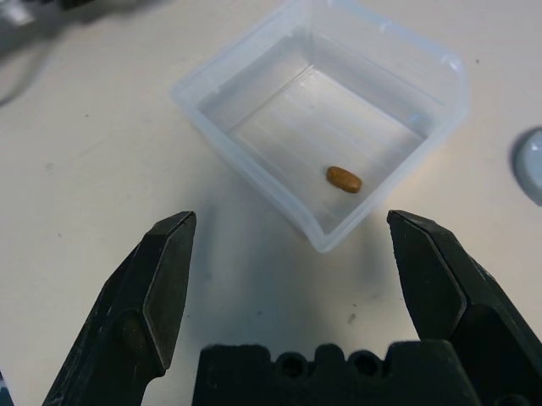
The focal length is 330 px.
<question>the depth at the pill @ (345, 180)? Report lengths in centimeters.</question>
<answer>17.3 cm</answer>
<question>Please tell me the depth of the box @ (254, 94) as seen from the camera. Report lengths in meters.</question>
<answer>0.218 m</answer>
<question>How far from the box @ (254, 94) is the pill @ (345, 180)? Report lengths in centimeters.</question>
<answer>8.9 cm</answer>
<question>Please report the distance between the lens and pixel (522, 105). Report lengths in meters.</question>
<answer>0.185 m</answer>
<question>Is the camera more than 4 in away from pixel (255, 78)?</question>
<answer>Yes</answer>
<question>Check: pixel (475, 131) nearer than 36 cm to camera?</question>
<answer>Yes</answer>
